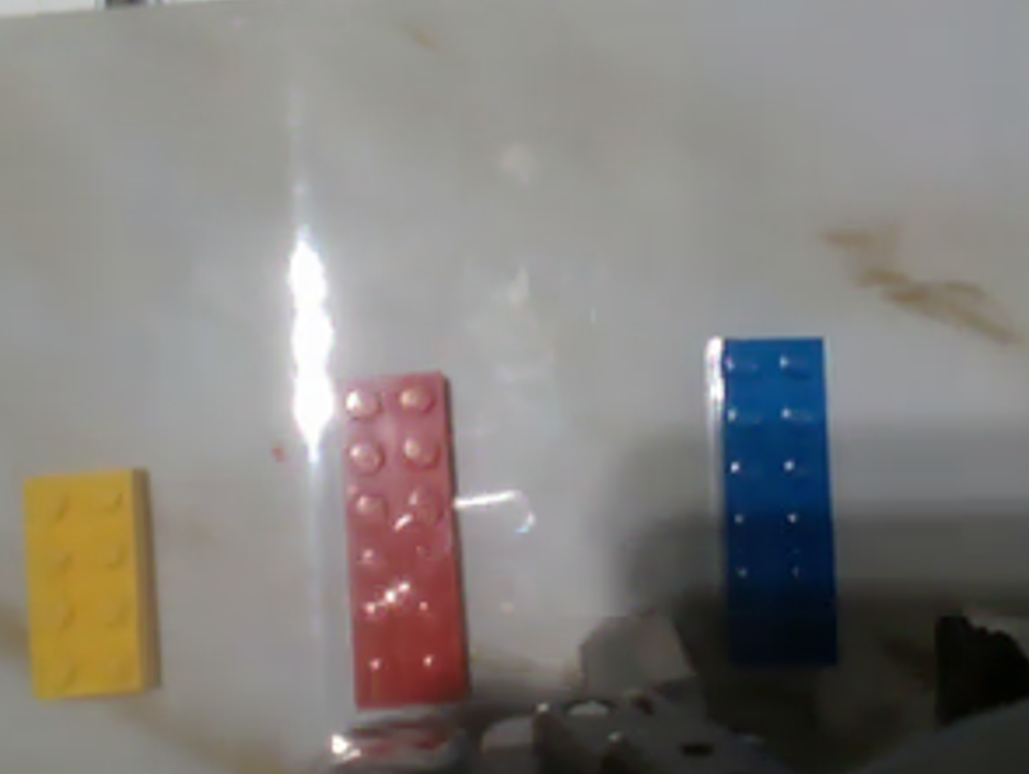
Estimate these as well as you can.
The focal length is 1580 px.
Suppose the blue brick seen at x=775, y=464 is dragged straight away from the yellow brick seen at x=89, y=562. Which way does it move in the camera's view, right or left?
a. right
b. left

a. right

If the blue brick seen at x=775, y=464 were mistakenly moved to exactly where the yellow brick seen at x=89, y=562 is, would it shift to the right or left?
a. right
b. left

b. left

